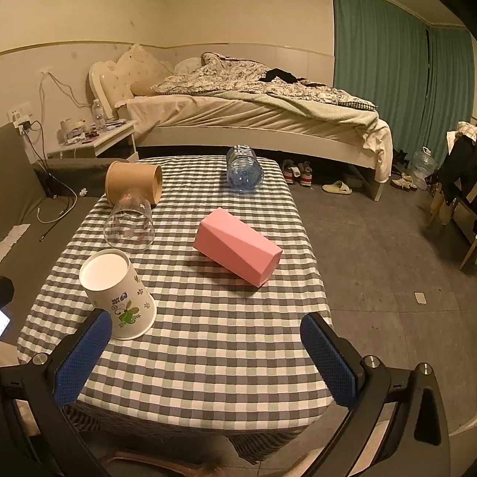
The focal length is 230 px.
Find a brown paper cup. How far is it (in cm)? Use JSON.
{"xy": [134, 182], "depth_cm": 36.0}
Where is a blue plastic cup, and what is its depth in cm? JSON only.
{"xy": [243, 171], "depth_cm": 40.6}
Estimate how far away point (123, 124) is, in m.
1.208
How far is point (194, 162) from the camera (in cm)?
54.2
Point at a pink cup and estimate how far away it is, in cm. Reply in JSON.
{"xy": [236, 248], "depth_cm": 25.2}
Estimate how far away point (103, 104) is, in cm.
123.0
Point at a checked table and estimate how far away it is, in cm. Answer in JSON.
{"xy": [207, 352], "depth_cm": 21.3}
